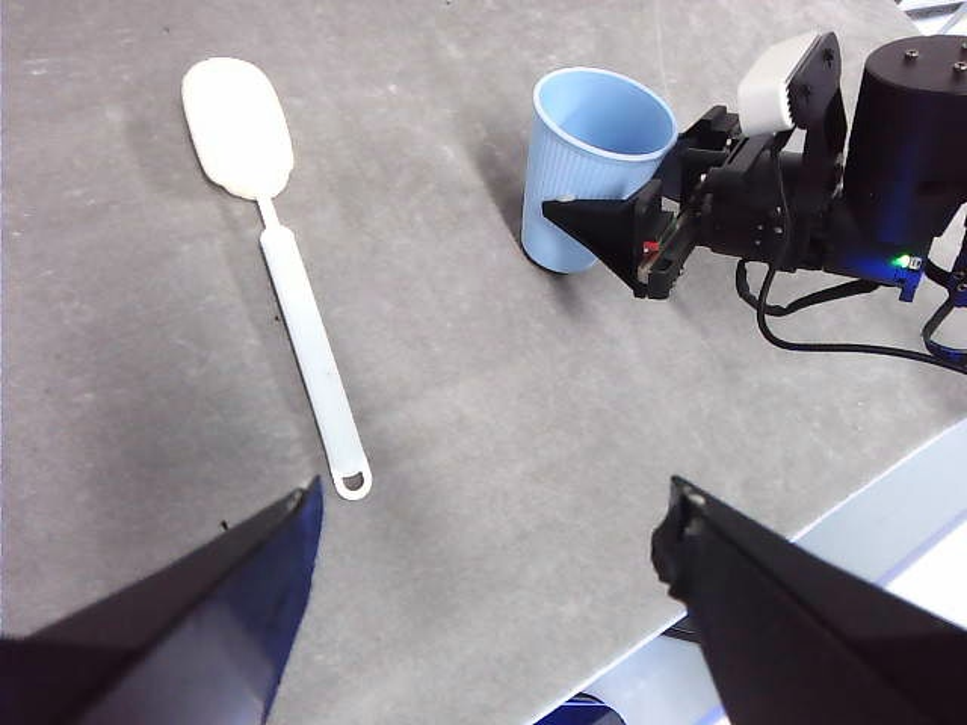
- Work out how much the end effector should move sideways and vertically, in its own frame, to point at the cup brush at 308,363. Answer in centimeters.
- left by 10.1 cm, then down by 5.9 cm
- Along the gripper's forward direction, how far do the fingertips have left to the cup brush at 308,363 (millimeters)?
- 234 mm
